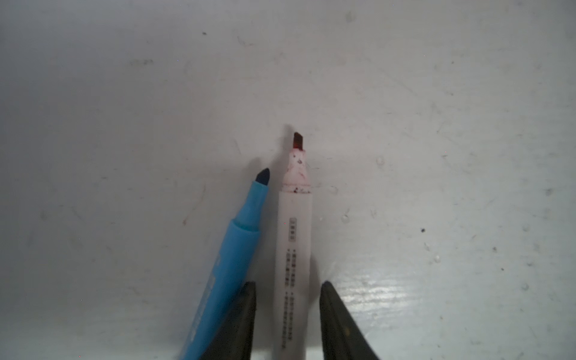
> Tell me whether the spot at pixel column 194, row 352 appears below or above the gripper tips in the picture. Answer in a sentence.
In the picture, the spot at pixel column 194, row 352 is below the gripper tips.
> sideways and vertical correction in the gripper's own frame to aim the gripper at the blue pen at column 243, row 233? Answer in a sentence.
The sideways and vertical offset from the gripper's axis to the blue pen at column 243, row 233 is 0.019 meters left and 0.028 meters up.
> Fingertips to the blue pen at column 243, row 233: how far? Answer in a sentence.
The Euclidean distance from the gripper fingertips to the blue pen at column 243, row 233 is 0.034 meters.
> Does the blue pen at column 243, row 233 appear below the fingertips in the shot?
No.
